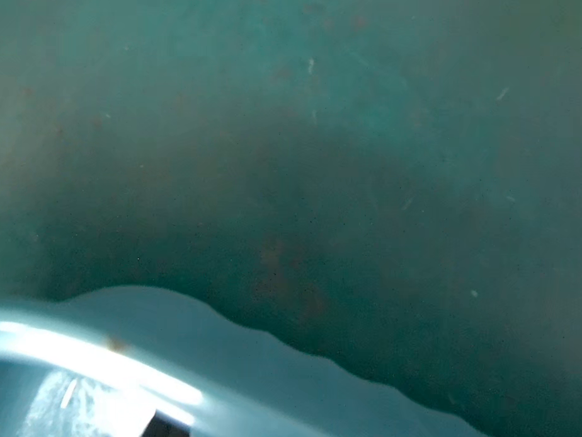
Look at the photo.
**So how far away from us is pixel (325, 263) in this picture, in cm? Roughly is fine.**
Its depth is about 12 centimetres.

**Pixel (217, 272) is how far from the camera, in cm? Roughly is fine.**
Roughly 12 centimetres from the viewpoint.

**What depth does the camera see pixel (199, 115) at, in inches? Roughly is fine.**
It's about 5 inches away.

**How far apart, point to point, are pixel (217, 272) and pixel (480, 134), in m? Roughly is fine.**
That's roughly 0.08 metres.

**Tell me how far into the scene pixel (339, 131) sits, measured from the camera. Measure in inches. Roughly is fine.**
5 inches or so.

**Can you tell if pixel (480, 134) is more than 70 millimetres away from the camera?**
yes

